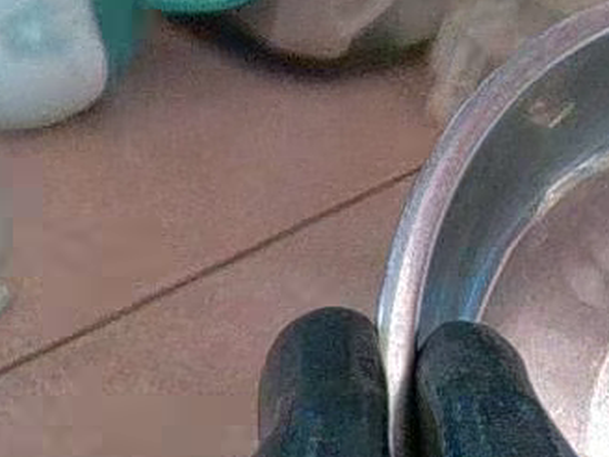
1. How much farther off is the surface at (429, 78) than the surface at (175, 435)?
approx. 13.4 centimetres
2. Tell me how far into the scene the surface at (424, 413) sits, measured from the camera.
approx. 8.0 centimetres
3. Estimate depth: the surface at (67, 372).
approx. 15.0 centimetres
